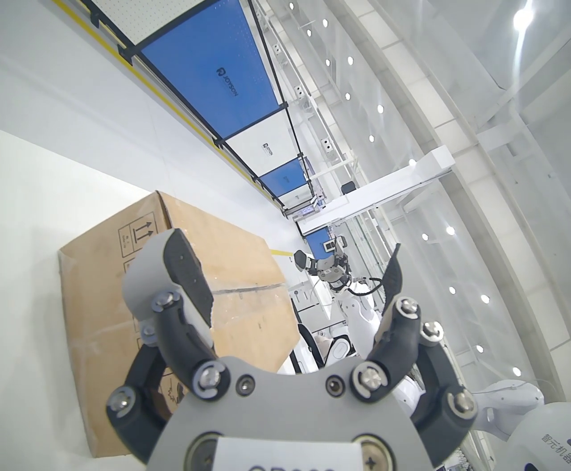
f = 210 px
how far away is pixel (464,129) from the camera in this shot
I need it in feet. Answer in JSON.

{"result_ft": 18.3}

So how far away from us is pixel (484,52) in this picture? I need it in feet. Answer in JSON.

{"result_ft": 13.9}

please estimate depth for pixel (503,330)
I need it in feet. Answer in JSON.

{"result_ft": 19.0}

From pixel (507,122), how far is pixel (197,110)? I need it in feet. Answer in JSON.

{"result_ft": 21.9}

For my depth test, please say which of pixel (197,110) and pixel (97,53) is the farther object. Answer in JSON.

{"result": "pixel (197,110)"}

